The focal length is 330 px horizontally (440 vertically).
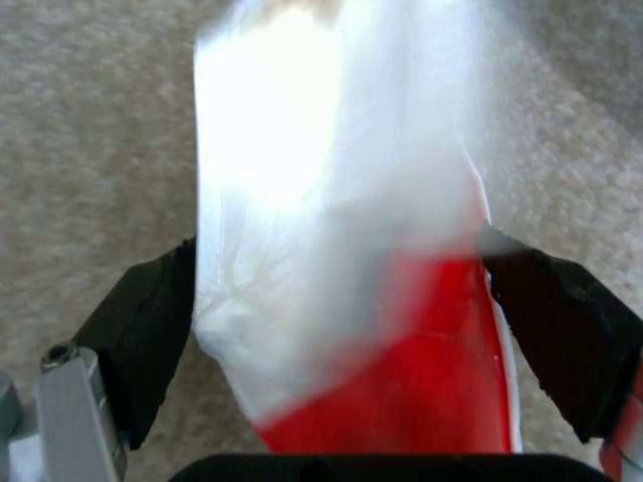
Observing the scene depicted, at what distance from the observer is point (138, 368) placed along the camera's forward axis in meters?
0.076

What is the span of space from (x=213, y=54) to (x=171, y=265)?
0.078 metres

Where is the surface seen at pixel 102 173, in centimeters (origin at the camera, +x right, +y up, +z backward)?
(-8.3, 1.9, -12.3)

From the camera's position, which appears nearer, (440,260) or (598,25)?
(440,260)

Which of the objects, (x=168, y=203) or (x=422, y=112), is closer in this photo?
(x=168, y=203)

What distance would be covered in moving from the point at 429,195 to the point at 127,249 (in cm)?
11.9

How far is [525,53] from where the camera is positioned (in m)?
0.172

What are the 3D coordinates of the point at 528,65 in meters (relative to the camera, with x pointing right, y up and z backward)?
(0.110, 0.070, -0.171)

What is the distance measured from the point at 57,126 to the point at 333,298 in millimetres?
117

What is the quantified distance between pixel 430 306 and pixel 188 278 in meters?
0.088

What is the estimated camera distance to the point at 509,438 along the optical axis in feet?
0.386

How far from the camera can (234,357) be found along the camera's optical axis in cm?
11.2

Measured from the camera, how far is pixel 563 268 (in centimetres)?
9.0

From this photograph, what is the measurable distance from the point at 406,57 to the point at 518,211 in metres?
0.075

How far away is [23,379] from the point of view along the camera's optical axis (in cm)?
10.4

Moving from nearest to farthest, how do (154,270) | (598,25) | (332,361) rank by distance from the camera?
(154,270) → (332,361) → (598,25)

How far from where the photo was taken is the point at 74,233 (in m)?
0.116

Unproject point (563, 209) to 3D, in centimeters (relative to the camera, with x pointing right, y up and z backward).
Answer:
(11.6, 1.1, -15.3)

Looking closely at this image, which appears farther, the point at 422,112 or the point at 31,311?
the point at 422,112

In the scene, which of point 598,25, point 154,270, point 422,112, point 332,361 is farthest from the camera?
point 598,25

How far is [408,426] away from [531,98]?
141 mm

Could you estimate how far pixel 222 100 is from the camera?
0.438 ft

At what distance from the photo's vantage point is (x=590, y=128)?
0.168 m
